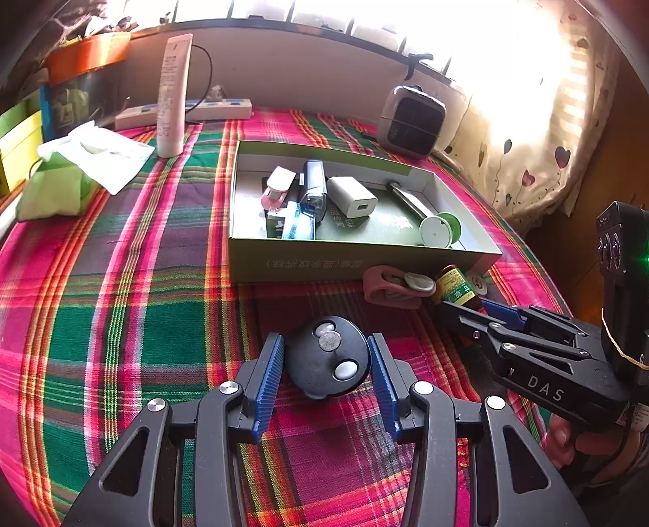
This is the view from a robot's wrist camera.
The distance from the camera to pixel column 494, row 356 is 10 centimetres.
The camera is separated from pixel column 191, row 354 by 11 centimetres.
Measured point to point, pixel column 461, row 144 and pixel column 191, row 354 are 76 centimetres apart.
The camera sees pixel column 310, row 69 at a depth of 43 centimetres.
